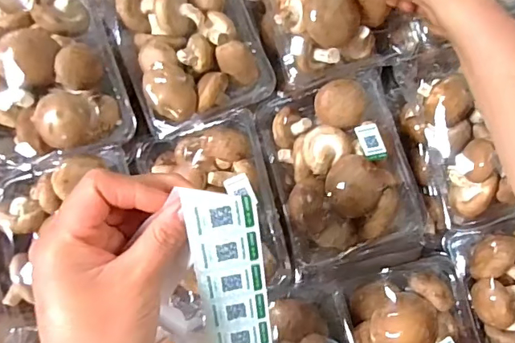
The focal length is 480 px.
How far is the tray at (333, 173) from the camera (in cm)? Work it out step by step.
Edge pixels: (329, 78), (384, 266)
True span ≈ 18.8 cm
Apparent span = √((384 − 329)² + (266 − 78)²) = 196 px
Distance = focal length × true span ÷ apparent span = 480 × 18.8 ÷ 196 = 46.0 cm
